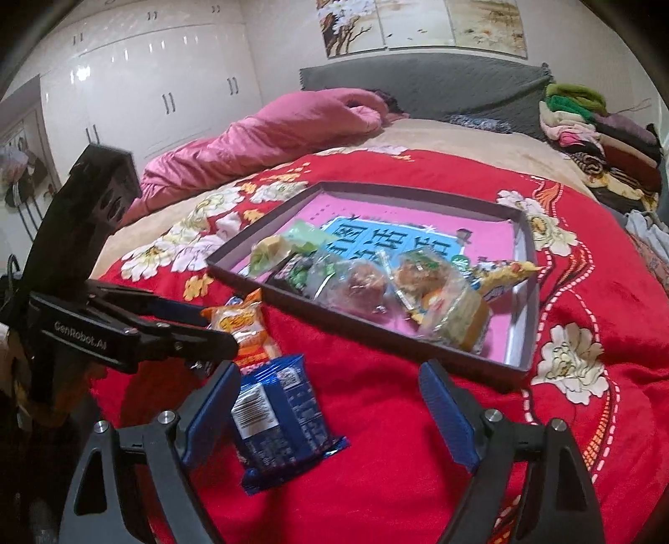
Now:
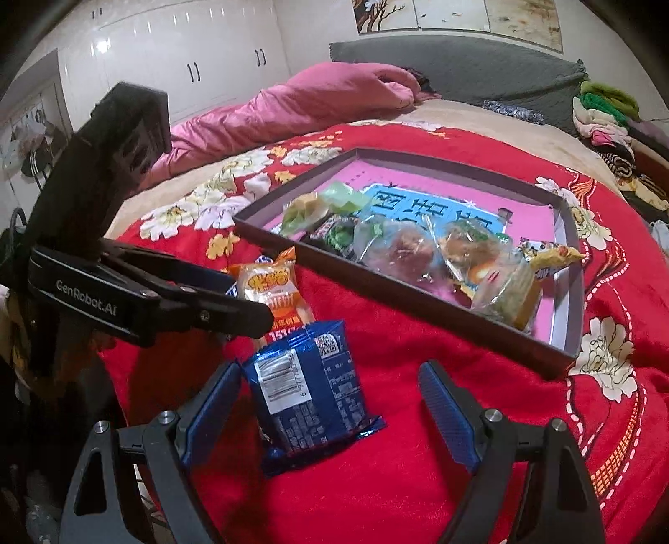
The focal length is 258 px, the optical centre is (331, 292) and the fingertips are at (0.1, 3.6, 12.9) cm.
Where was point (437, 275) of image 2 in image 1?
[393, 304]
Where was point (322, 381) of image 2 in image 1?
[286, 409]
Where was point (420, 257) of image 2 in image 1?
[372, 291]
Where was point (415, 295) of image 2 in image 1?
[366, 327]
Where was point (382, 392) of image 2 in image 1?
[344, 415]
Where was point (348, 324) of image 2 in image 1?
[308, 358]
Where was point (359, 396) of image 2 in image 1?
[321, 420]
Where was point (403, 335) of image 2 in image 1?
[360, 363]
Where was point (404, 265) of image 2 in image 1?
[359, 299]
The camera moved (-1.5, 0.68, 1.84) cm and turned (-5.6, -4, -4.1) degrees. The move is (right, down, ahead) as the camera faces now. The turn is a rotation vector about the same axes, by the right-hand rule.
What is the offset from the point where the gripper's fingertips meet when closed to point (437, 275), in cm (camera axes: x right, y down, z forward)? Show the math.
In image 1: (393, 304)
Lens distortion: too large to triangulate
Depth ~ 16.3 cm
Right of the camera ~ 7.1 cm
Down from the camera ~ -1.2 cm
Offset = (right, down, depth) - fingertips = (7.1, -1.2, 16.3) - (0.1, 3.6, 12.9) = (7.0, -4.8, 3.4) cm
Between the fingers? no
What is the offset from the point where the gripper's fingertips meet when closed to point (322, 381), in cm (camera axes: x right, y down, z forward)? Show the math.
In image 1: (286, 409)
Lens distortion: too large to triangulate
Depth ~ 11.7 cm
Right of the camera ~ -0.5 cm
Down from the camera ~ 4.2 cm
Offset = (right, down, depth) - fingertips = (-0.5, 4.2, 11.7) - (0.1, 3.6, 12.9) = (-0.6, 0.6, -1.2) cm
Between the fingers? yes
